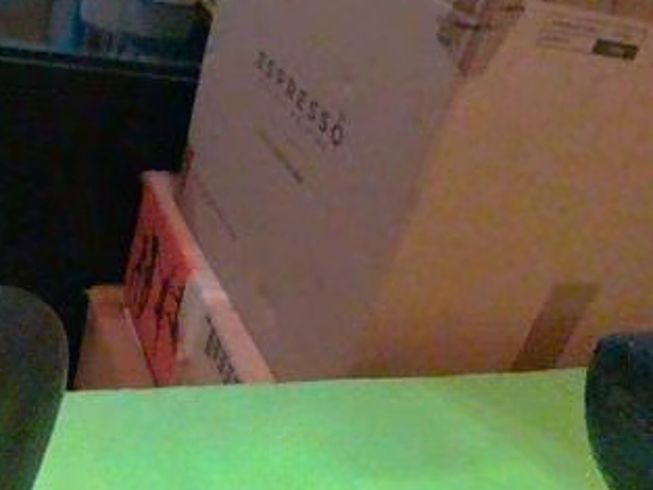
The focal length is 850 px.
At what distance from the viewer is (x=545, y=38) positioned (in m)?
0.455

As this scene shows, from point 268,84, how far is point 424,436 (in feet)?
0.981

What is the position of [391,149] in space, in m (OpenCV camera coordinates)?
(0.037, -0.056, 0.506)

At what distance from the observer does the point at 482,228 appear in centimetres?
51.7

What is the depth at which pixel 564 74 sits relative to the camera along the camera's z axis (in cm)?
47.4

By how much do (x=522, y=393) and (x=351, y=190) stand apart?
16.8 centimetres

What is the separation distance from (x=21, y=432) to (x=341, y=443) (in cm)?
37.3

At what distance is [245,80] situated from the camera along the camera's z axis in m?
0.677

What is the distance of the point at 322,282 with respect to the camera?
57.2 cm

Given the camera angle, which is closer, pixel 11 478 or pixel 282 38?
pixel 11 478

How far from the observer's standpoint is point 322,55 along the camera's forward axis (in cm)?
57.2

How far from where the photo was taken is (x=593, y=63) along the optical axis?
0.480m

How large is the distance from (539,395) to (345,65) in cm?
24.4

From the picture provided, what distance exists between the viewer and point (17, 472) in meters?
0.083

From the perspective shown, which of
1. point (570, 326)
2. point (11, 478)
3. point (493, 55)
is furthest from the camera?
point (570, 326)

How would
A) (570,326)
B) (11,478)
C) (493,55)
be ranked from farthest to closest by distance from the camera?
(570,326) > (493,55) > (11,478)

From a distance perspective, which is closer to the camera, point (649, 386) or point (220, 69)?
point (649, 386)

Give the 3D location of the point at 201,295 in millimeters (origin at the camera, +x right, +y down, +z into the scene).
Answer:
(-106, 42, 703)

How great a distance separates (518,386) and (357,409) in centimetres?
13.0

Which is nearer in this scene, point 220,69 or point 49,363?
point 49,363

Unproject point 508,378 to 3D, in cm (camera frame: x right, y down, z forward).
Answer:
(11.6, 8.7, 55.5)

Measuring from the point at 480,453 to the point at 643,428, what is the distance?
1.315 feet

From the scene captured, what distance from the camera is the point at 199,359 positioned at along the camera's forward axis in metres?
0.700
